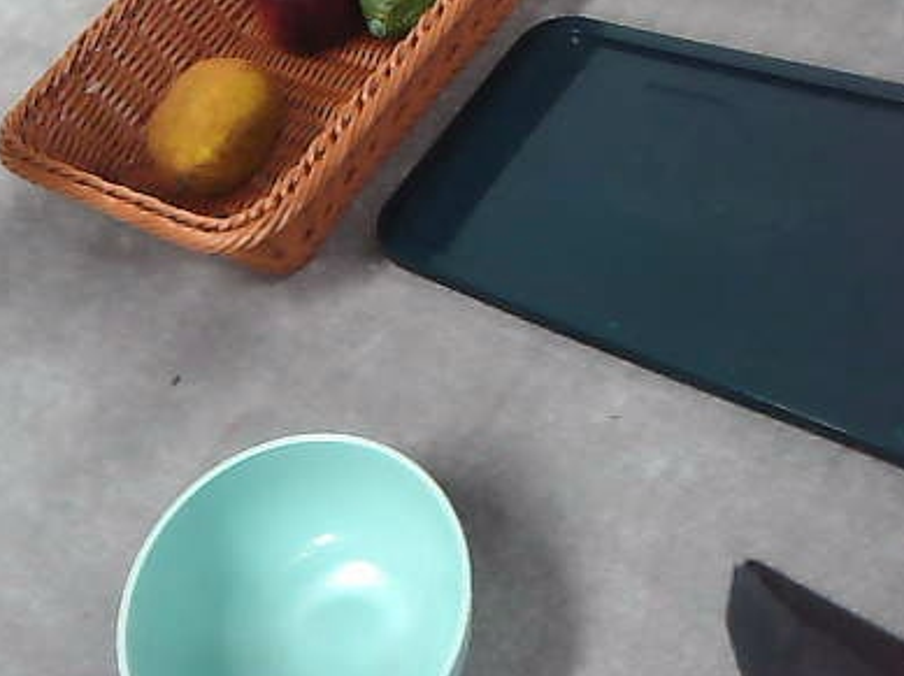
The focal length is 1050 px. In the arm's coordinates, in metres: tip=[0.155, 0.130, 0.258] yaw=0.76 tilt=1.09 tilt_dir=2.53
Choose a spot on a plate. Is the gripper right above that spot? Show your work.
Plate: at (744, 231)
Spot straight below the gripper: below the image
Error right in the image ≈ 0.087 m
Error up in the image ≈ 0.247 m
Image right, in the arm's axes = (cos(yaw), sin(yaw)) = (cos(0.76), sin(0.76)) = (0.725, 0.689)
Image up, in the arm's axes = (-sin(yaw), cos(yaw)) = (-0.689, 0.725)
Move = error right * image right + error up * image up = 0.087 * (0.725, 0.689) + 0.247 * (-0.689, 0.725) = (-0.107, 0.239) m
Goal = tip + move = (0.155, 0.130) + (-0.107, 0.239) = (0.048, 0.369) m
Length of the move = sqrt((-0.107)^2 + 0.239^2) = 0.262 m
Lined up (within 0.02 m)? 0.262 >= 0.02, so no
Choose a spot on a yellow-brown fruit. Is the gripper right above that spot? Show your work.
Yellow-brown fruit: at (214, 126)
Spot straight below the gripper: below the image
Error right in the image ≈ -0.126 m
Error up in the image ≈ 0.333 m
Image right, in the arm's axes = (cos(yaw), sin(yaw)) = (cos(0.76), sin(0.76)) = (0.725, 0.689)
Image up, in the arm's axes = (-sin(yaw), cos(yaw)) = (-0.689, 0.725)
Move = error right * image right + error up * image up = -0.126 * (0.725, 0.689) + 0.333 * (-0.689, 0.725) = (-0.321, 0.155) m
Goal = tip + move = (0.155, 0.130) + (-0.321, 0.155) = (-0.166, 0.285) m
Length of the move = sqrt((-0.321)^2 + 0.155^2) = 0.356 m
Lined up (within 0.02 m)? 0.356 >= 0.02, so no
